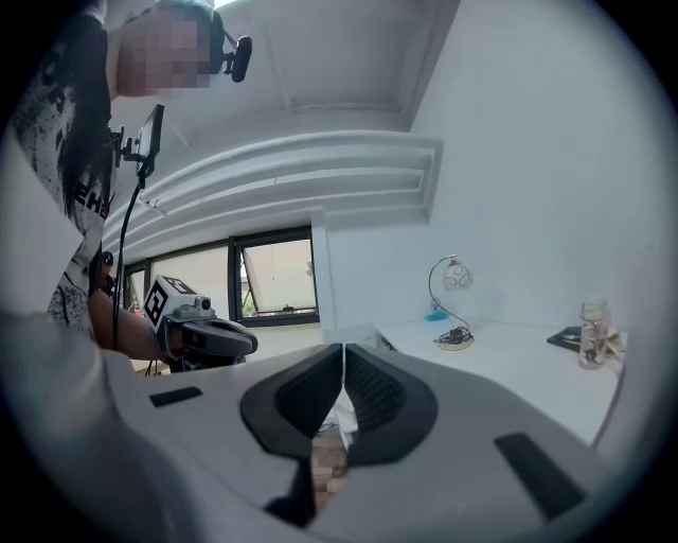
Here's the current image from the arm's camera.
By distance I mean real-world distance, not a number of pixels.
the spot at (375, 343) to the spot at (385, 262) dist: 0.62 metres
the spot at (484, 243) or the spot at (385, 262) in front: the spot at (484, 243)
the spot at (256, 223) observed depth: 1.37 metres
